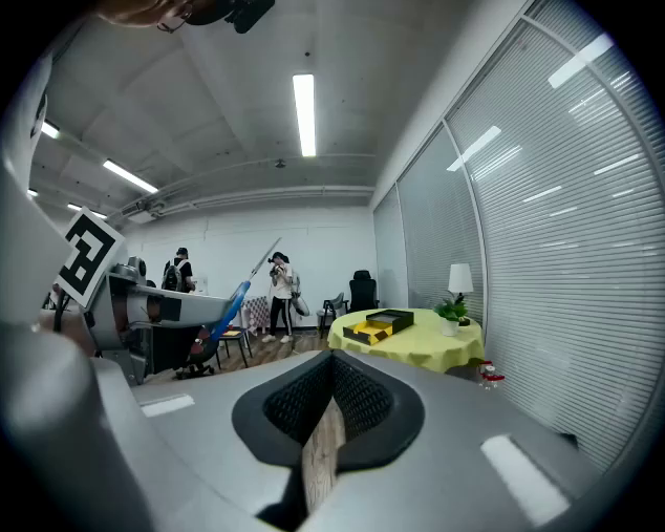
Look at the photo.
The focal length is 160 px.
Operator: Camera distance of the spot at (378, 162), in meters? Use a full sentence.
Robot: The picture puts the spot at (378, 162) at a depth of 2.56m.
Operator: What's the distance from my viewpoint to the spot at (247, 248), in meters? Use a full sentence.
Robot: From where the picture was taken, the spot at (247, 248) is about 3.17m away.
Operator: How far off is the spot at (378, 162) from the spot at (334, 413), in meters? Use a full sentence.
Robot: A straight line from the spot at (334, 413) to the spot at (378, 162) would be 3.58m long.
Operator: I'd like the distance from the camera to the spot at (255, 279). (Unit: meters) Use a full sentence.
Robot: The spot at (255, 279) sits 3.05m from the camera.
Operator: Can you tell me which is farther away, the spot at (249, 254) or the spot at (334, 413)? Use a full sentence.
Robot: Seen from the camera, of the spot at (249, 254) and the spot at (334, 413) the further one is the spot at (249, 254).
